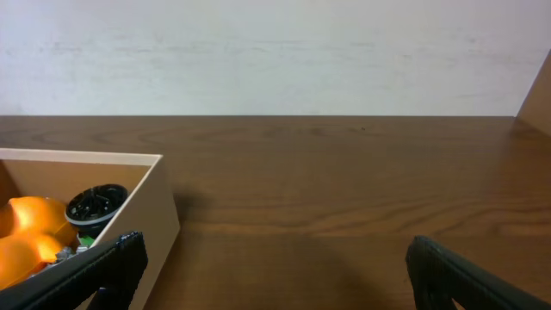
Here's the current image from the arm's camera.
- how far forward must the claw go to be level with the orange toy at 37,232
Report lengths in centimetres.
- Approximately 12.0 cm.
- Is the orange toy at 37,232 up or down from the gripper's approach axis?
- Go down.
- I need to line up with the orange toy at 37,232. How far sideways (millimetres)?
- Close to 209 mm to the left.
